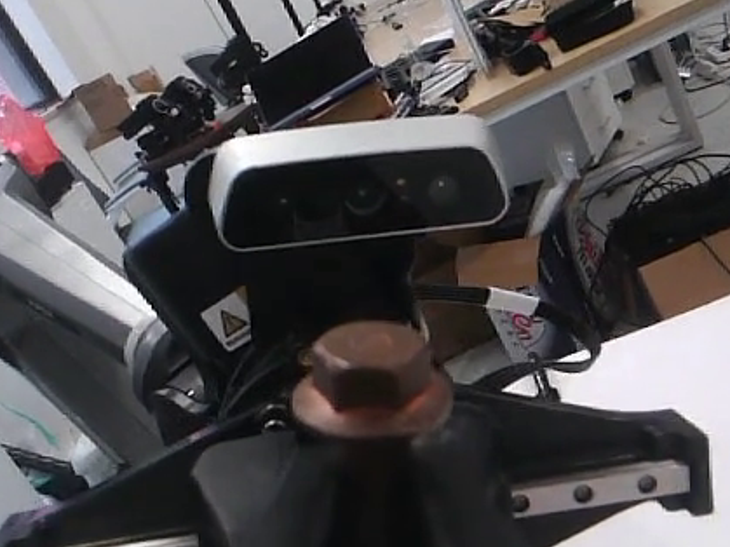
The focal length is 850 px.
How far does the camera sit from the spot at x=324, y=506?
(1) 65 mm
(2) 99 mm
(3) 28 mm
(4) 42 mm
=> 2
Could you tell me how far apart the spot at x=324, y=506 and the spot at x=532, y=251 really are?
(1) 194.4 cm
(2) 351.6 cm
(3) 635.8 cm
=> 1
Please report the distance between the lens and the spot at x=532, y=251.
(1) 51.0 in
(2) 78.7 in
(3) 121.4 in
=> 2
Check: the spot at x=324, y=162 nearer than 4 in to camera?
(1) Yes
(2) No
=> 2
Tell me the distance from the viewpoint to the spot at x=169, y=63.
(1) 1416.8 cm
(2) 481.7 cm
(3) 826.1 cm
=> 2
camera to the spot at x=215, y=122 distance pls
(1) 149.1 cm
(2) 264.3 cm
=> 2
